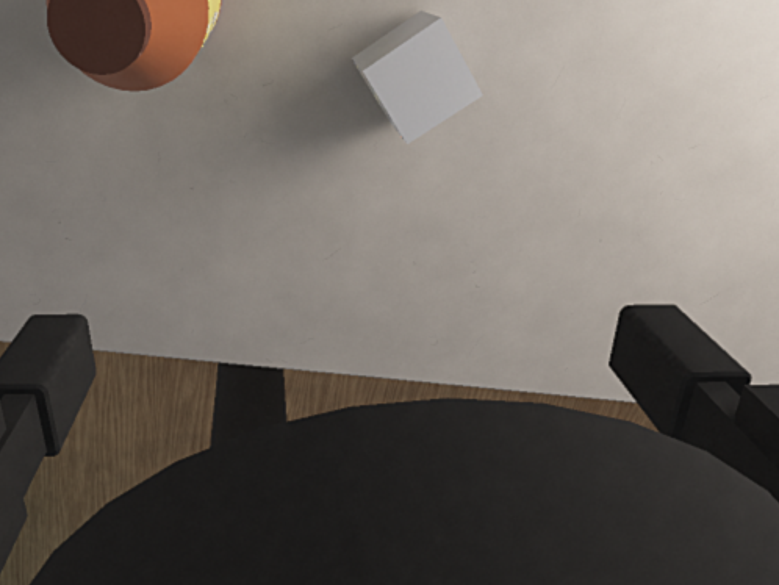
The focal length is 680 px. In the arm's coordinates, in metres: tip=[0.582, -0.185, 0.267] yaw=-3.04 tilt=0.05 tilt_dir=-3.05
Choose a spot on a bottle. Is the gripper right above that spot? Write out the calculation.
Bottle: pixel (118, 14)
Where the gripper would land: (288, 77)
Error right in the image: about -0.059 m
Error up in the image: about 0.049 m
Image right, in the arm's axes = (cos(yaw), sin(yaw)) = (cos(-3.04), sin(-3.04)) = (-0.995, -0.101)
Image up, in the arm's axes = (-sin(yaw), cos(yaw)) = (0.101, -0.995)
Move = error right * image right + error up * image up = -0.059 * (-0.995, -0.101) + 0.049 * (0.101, -0.995) = (0.064, -0.043) m
Target = tip + move = (0.582, -0.185) + (0.064, -0.043) = (0.646, -0.228) m
Length of the move = sqrt(0.064^2 + (-0.043)^2) = 0.077 m
Lined up (within 0.02 m)? 0.077 >= 0.02, so no
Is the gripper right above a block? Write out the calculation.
Block: pixel (418, 75)
Where the gripper would land: (288, 77)
Error right in the image: about 0.066 m
Error up in the image: about 0.006 m
Image right, in the arm's axes = (cos(yaw), sin(yaw)) = (cos(-3.04), sin(-3.04)) = (-0.995, -0.101)
Image up, in the arm's axes = (-sin(yaw), cos(yaw)) = (0.101, -0.995)
Move = error right * image right + error up * image up = 0.066 * (-0.995, -0.101) + 0.006 * (0.101, -0.995) = (-0.065, -0.013) m
Target = tip + move = (0.582, -0.185) + (-0.065, -0.013) = (0.517, -0.198) m
Length of the move = sqrt((-0.065)^2 + (-0.013)^2) = 0.066 m
Lined up (within 0.02 m)? 0.066 >= 0.02, so no
